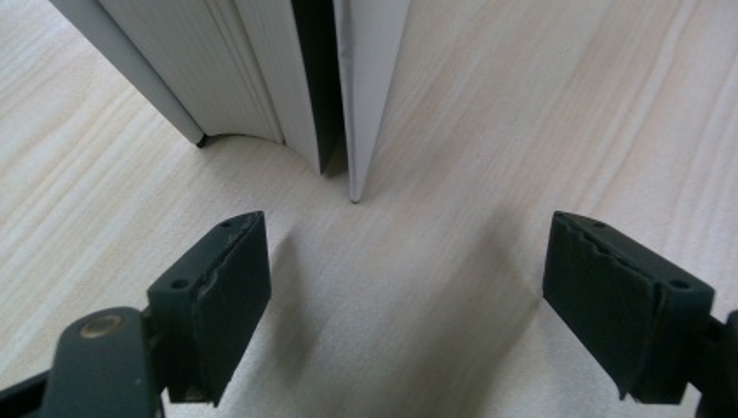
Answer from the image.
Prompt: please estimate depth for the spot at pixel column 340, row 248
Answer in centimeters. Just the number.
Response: 11.6

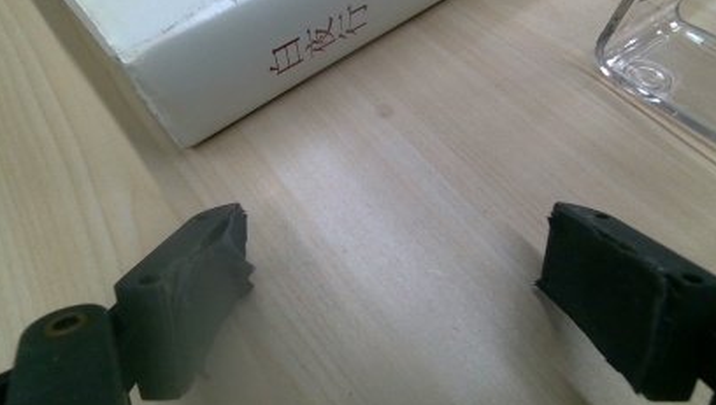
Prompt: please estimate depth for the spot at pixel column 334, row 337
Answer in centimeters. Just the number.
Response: 9.6

